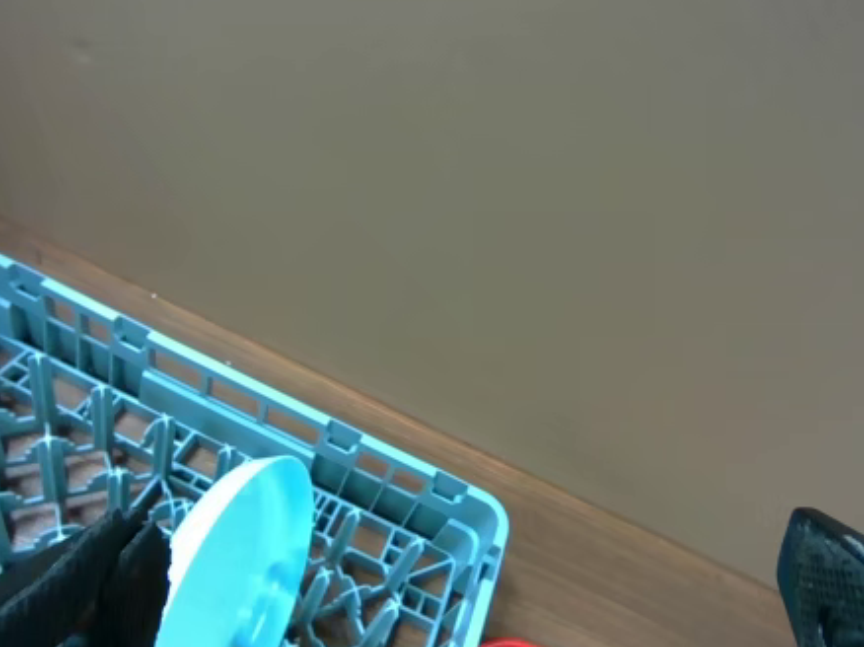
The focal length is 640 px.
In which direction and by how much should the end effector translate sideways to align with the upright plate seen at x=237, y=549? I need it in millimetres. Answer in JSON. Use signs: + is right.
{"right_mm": -149}
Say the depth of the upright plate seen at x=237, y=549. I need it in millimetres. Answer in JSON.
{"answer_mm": 403}
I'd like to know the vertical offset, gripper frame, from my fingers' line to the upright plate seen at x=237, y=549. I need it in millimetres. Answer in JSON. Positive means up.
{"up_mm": -238}
